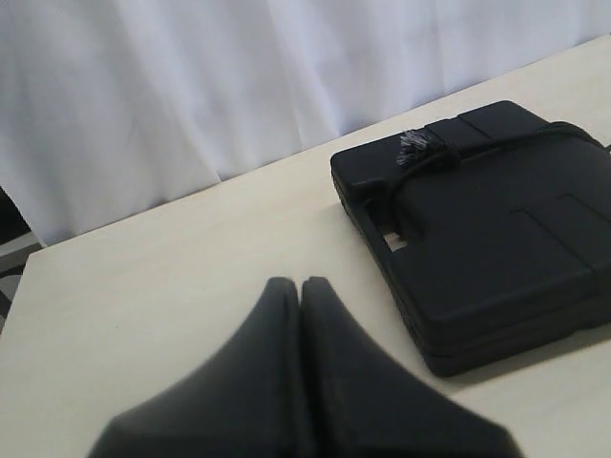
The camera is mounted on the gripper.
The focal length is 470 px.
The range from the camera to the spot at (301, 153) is 71 centimetres.
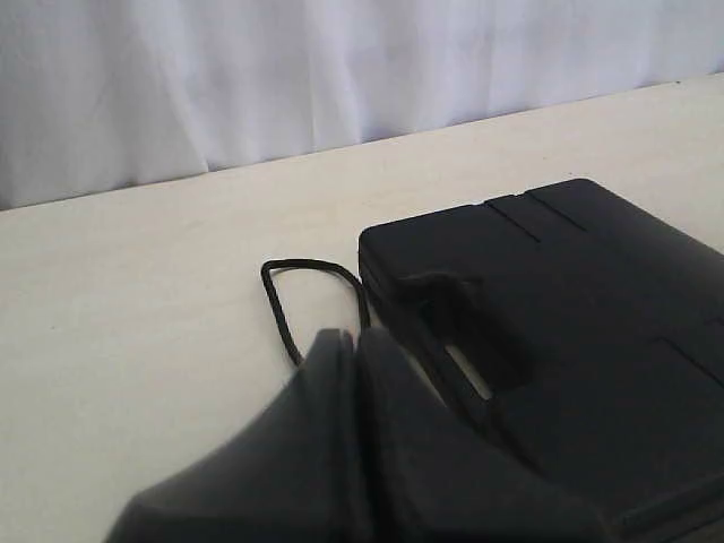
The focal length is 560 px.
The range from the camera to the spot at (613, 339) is 32 centimetres.
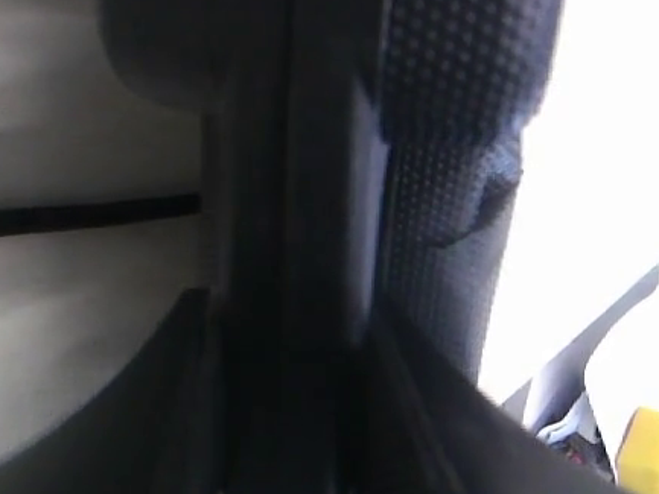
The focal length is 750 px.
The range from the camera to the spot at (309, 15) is 9 centimetres.
